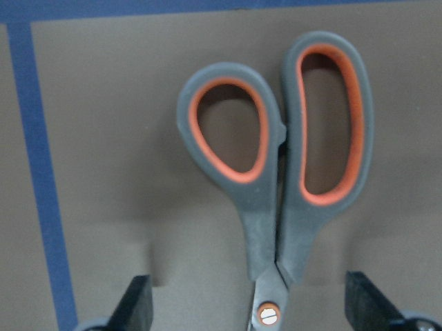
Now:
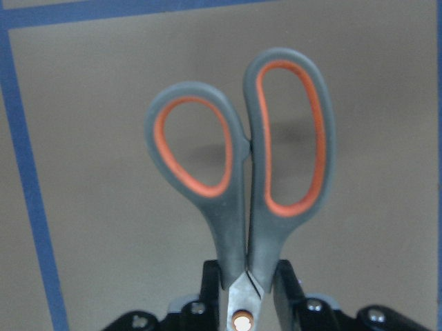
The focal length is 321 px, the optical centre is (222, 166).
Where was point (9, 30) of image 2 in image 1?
[32, 23]
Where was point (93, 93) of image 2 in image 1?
[138, 111]
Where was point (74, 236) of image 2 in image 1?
[103, 289]
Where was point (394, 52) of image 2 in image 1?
out of view
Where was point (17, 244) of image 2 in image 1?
[30, 295]
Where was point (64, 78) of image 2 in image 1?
[101, 89]
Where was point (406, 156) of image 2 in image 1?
out of view
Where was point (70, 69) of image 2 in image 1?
[110, 78]
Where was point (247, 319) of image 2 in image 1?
moved
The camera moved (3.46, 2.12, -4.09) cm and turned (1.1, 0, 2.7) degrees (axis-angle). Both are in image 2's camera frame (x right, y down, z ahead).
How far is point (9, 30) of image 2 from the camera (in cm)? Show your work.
In image 1: (32, 23)
Lens distortion: small
Corrected for the turn = (32, 23) rotated by (-1.1, 0, -2.7) degrees = (27, 39)
Disparity in x = 27 - 9 = 18 px
Pixels from centre = 27 - 222 = -195 px
Depth = (focal length * move right - pixels from centre * move ahead) / disparity = (321 * 3.46 - (-195) * (-4.09)) / 18 = (1110.66 - 797.55) / 18 = 313.11 / 18 = 17.4 cm
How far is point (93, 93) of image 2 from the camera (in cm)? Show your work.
In image 1: (138, 111)
Lens distortion: small
Corrected for the turn = (138, 111) rotated by (-1.1, 0, -2.7) degrees = (136, 121)
Disparity in x = 136 - 93 = 43 px
Pixels from centre = 136 - 222 = -86 px
Depth = (focal length * move right - pixels from centre * move ahead) / disparity = (321 * 3.46 - (-86) * (-4.09)) / 43 = (1110.66 - 351.74) / 43 = 758.92 / 43 = 17.6 cm
